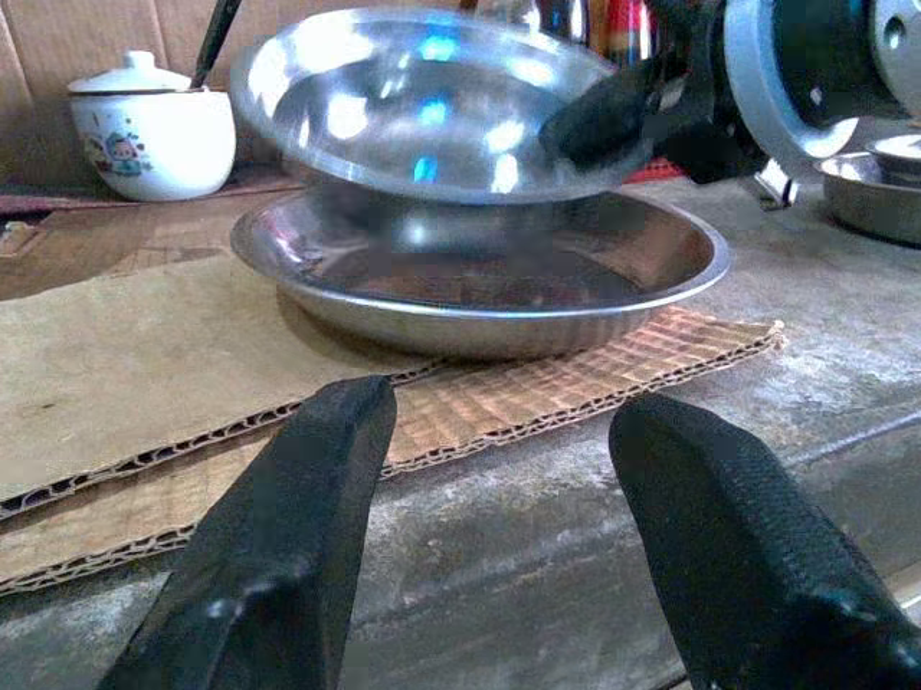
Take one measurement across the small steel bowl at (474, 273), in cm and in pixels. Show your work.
True span: about 14.1 cm
Edges: (253, 268), (716, 280)
Span in the image = sqrt((716 - 253)^2 + (280 - 268)^2) = 463 px
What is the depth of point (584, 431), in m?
0.16
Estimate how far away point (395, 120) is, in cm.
23.5
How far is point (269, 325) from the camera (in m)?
0.21
